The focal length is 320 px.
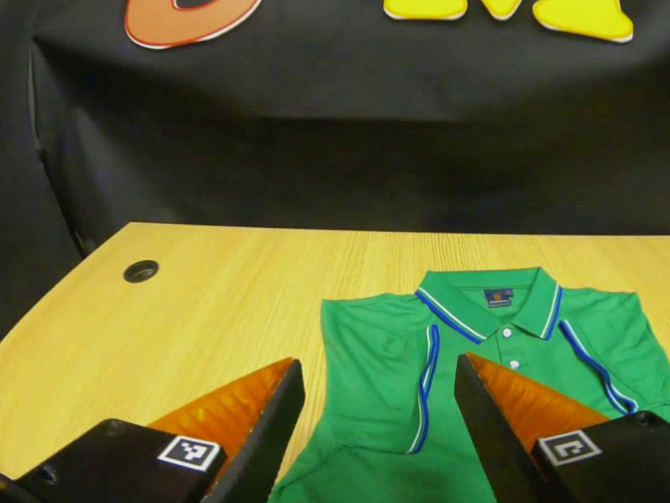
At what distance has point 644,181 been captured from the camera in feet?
1.084

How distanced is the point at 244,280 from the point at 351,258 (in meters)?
0.142

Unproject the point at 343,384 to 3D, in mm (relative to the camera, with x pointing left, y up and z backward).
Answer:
(-4, -120, -233)

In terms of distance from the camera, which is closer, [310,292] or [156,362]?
[156,362]

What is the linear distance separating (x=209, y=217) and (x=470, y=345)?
0.458 meters

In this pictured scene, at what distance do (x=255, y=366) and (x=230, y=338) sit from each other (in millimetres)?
51

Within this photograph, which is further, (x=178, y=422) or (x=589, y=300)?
(x=589, y=300)

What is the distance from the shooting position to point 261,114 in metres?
0.387

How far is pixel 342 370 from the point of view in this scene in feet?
0.809

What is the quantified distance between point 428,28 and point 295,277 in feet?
1.249

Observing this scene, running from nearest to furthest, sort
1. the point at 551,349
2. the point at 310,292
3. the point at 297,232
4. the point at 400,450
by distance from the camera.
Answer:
the point at 400,450 < the point at 551,349 < the point at 310,292 < the point at 297,232

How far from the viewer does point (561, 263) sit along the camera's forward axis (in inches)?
13.79

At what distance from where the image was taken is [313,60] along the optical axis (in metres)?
0.331

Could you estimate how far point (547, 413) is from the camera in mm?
79

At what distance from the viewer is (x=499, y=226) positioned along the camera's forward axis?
1.370 ft

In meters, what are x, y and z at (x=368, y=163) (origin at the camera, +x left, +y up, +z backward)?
(-0.042, 0.129, -0.399)

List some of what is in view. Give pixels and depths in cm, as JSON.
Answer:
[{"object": "wooden table", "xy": [165, 331], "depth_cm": 31.4}, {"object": "green polo shirt", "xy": [394, 470], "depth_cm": 16.7}]

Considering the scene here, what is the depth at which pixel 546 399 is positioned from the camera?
88 mm
